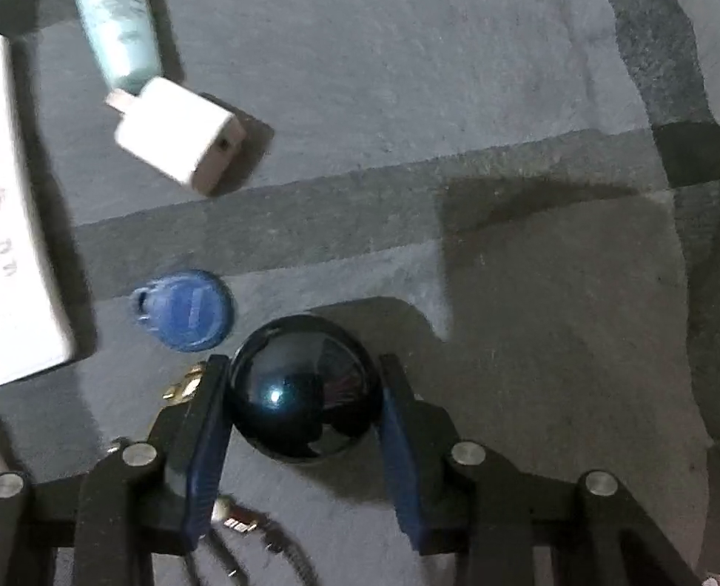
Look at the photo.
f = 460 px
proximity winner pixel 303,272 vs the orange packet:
not in the image
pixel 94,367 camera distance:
5.4 inches
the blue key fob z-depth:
5.5 inches
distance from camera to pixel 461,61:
5.8 inches
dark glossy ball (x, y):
303,387
